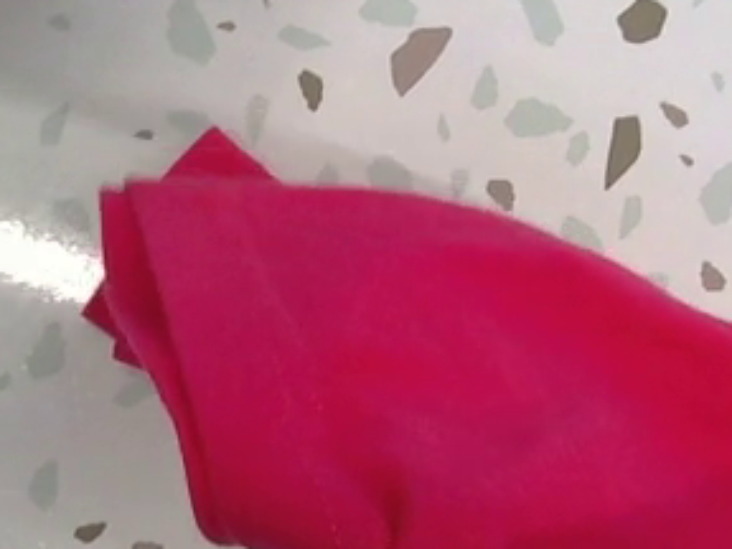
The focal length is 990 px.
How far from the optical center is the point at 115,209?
0.229 meters

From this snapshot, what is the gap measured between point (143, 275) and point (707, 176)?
0.205 m

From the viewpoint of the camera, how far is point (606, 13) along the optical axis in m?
0.338

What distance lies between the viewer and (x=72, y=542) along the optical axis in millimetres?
280

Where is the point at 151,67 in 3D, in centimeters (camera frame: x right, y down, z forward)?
(-6.3, -6.0, 30.6)

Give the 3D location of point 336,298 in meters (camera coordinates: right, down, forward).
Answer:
(-0.006, 0.006, 0.225)

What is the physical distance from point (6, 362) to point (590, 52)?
0.208 metres

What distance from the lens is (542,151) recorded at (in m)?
0.326

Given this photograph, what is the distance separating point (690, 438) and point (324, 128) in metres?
0.143

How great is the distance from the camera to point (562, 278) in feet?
0.838

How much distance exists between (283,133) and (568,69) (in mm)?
97

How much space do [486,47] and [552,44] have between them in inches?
0.90

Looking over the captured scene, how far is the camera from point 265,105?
31.1cm

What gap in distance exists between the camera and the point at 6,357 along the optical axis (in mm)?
285

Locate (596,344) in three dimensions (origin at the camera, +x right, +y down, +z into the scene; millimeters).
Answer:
(60, 18, 256)

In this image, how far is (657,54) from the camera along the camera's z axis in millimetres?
339

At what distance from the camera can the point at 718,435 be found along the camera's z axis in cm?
26.3

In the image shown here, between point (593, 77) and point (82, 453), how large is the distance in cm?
20.1
